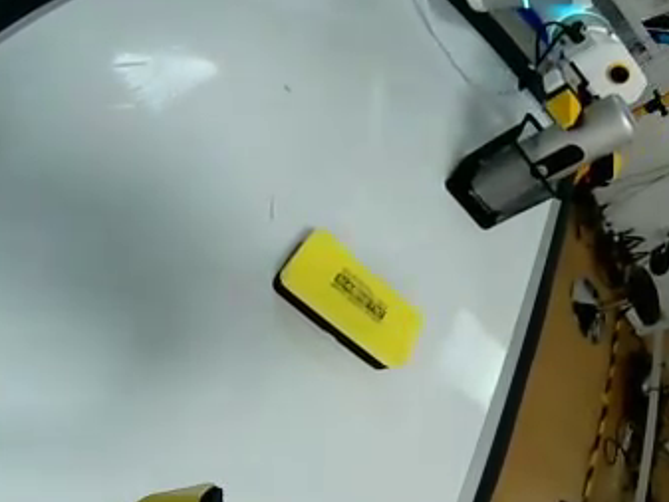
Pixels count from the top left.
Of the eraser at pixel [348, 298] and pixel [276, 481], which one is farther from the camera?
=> That's the eraser at pixel [348, 298].
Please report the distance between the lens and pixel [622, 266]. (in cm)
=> Maybe 227.7 centimetres.
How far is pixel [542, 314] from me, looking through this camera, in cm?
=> Looks like 43.9 centimetres.
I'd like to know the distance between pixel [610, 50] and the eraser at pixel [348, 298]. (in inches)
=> Around 14.2 inches.
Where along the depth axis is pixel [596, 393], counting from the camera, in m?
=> About 1.735 metres from the camera.
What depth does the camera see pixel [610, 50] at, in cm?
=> About 32.9 centimetres.
